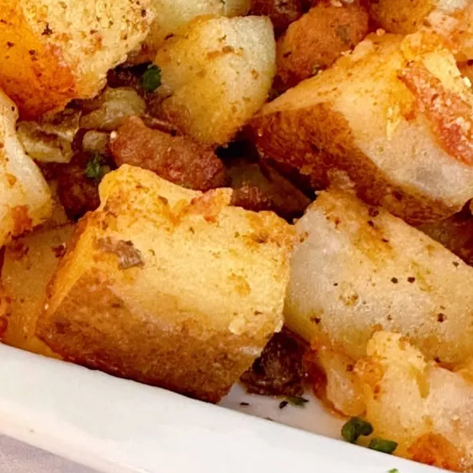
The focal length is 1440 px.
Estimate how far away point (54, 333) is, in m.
0.169
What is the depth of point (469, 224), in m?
0.186
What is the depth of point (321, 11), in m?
0.193
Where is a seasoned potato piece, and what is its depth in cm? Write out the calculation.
Location: (167, 285)
Edge pixels: (48, 296), (288, 273)
Size in the image = sqrt((288 - 48)**2 + (296 - 273)**2) = 241 px
Physical size ~ 2.8 cm
Distance = focal length * physical size / size in the image = 1440 * 2.8 / 241 = 16.7 cm
